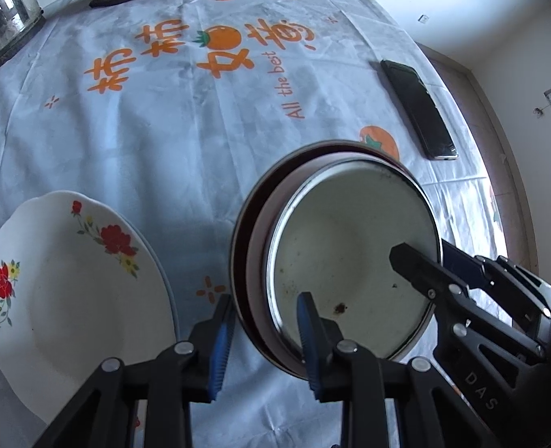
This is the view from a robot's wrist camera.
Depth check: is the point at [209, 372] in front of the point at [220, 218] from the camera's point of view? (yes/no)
yes
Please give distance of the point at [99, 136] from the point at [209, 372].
8.6in
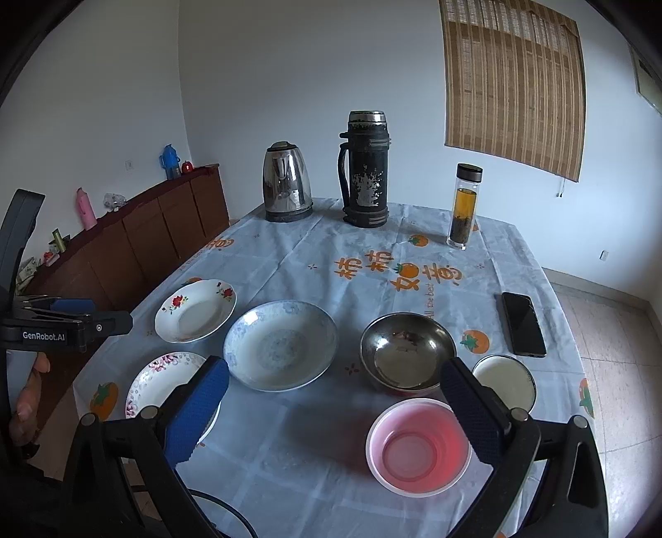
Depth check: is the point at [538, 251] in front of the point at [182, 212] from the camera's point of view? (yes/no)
yes
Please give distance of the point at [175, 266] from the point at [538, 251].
129.3in
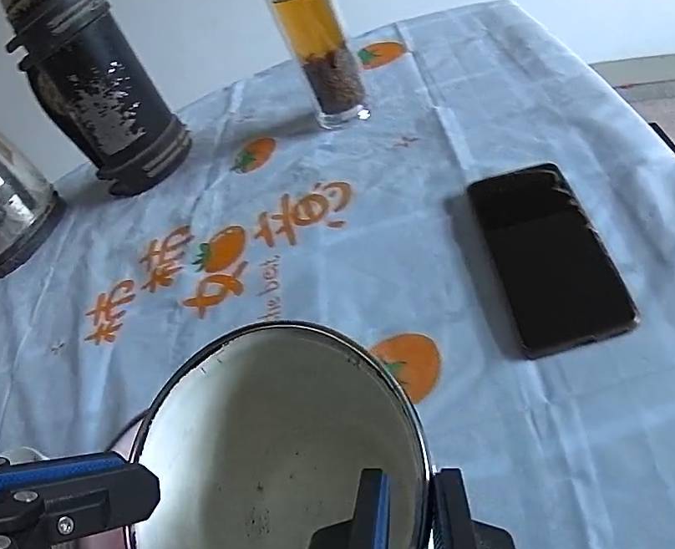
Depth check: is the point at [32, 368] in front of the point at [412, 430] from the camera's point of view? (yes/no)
no
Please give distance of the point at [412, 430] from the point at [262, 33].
74.5in
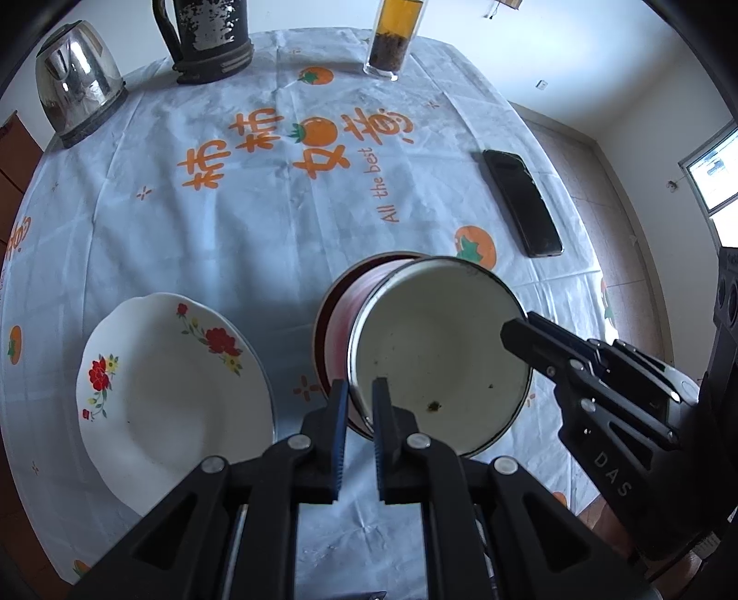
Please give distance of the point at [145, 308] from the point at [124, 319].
1.0in
